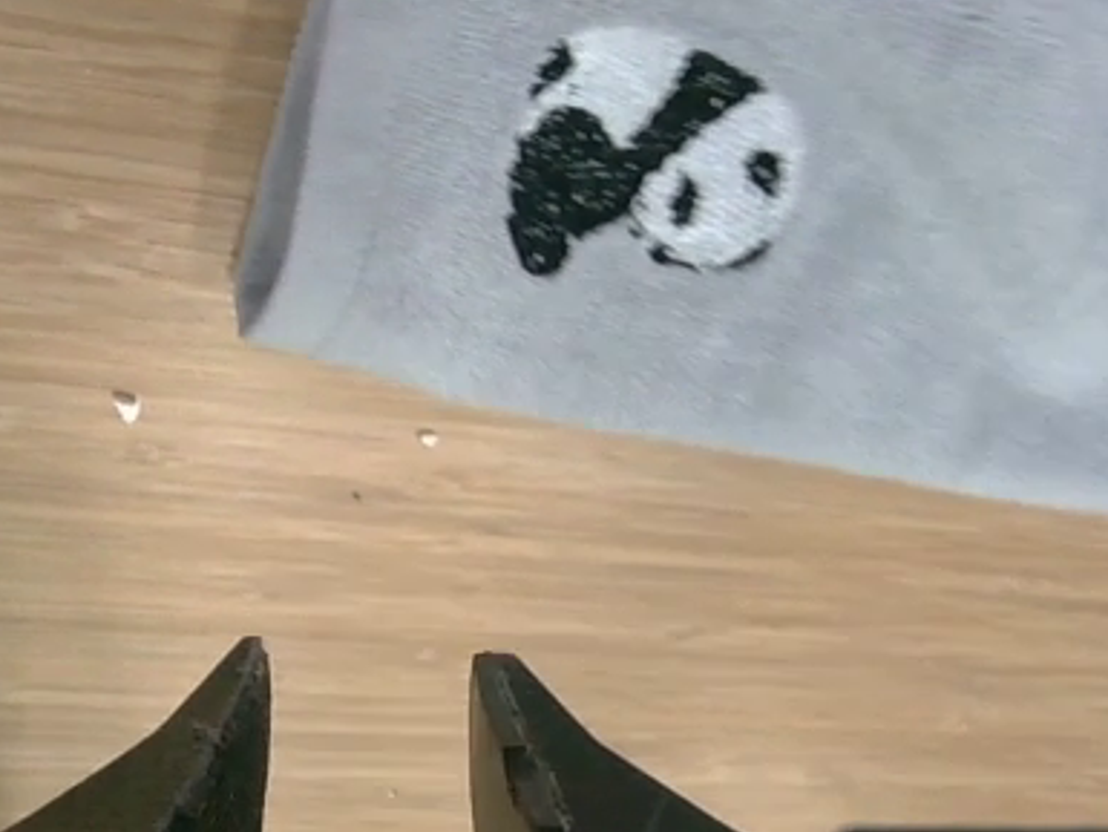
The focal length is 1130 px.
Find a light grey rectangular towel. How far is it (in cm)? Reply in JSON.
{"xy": [890, 154], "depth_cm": 23.4}
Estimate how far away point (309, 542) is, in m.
0.265
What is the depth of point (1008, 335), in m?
0.264
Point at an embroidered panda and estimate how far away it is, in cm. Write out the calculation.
Location: (646, 133)
Edges: (656, 33), (656, 260)
Apparent size = 260 − 33 = 227 px
Actual size ≈ 4.3 cm
Distance = focal length × actual size / apparent size = 1130 × 4.3 / 227 = 21.4 cm
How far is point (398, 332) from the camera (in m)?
0.222
